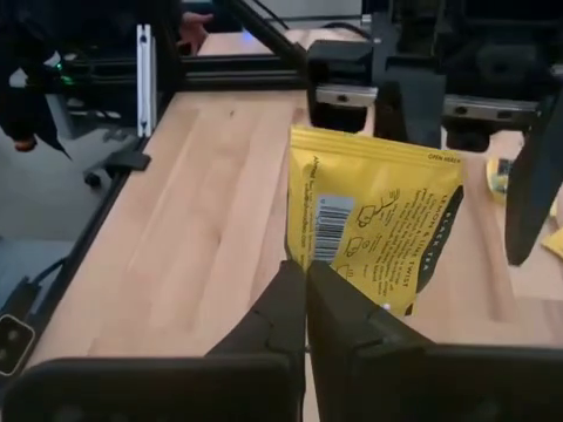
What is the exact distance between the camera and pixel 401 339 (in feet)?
0.210

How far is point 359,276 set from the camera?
0.126 meters

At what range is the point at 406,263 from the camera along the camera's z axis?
13.0cm

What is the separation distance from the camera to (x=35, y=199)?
1.508 meters

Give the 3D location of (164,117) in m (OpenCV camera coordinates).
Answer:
(-0.175, -0.139, 0.562)

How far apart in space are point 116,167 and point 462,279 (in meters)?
0.426

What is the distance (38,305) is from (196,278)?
16.4 centimetres

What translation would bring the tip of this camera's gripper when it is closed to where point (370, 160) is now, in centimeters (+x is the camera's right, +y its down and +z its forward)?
(1.9, -3.3, -0.2)

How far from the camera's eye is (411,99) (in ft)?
0.586

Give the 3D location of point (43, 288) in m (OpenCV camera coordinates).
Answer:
(-0.244, 0.080, 0.378)

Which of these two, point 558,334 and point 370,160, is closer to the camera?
point 370,160

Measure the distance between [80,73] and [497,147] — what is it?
649 millimetres

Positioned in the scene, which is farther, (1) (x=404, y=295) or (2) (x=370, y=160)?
(1) (x=404, y=295)

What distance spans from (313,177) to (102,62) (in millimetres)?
657

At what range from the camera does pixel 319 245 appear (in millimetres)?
115

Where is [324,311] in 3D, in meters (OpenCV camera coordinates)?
(0.009, 0.021, 0.079)

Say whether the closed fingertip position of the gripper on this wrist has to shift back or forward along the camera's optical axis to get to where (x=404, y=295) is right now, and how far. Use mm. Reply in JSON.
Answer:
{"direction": "forward", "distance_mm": 27}

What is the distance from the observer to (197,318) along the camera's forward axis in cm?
35.3

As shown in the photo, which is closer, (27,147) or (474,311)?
(474,311)

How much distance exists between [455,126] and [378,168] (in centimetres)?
12.0

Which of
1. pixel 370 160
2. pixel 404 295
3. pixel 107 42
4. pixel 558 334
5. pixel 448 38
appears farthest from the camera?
pixel 107 42

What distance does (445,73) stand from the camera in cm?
18.8

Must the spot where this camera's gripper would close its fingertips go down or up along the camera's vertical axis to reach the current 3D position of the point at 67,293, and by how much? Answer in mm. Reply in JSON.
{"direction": "down", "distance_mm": 67}

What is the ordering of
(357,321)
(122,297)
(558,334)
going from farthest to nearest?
1. (122,297)
2. (558,334)
3. (357,321)

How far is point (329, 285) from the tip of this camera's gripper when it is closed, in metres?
0.022

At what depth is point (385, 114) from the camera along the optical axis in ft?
0.643
